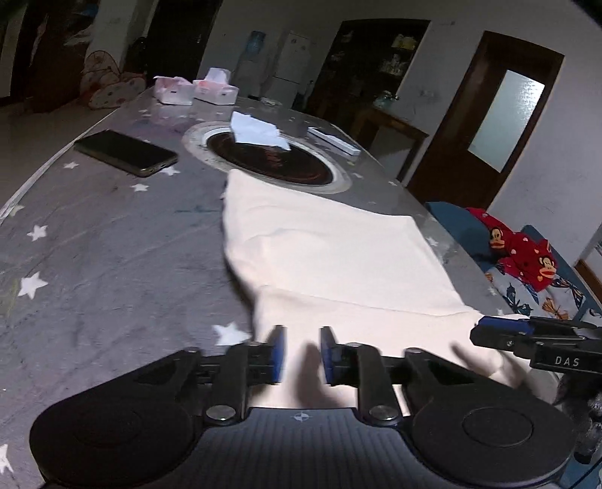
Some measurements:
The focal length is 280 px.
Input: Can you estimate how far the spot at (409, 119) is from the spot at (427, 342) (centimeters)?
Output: 284.6 cm
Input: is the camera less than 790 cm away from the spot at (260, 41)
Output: yes
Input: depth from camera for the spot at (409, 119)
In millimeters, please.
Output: 2408 mm
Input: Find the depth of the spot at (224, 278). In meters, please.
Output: 0.209 m
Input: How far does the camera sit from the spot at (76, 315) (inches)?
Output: 5.3 in
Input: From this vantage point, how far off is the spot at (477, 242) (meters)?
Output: 1.235 m
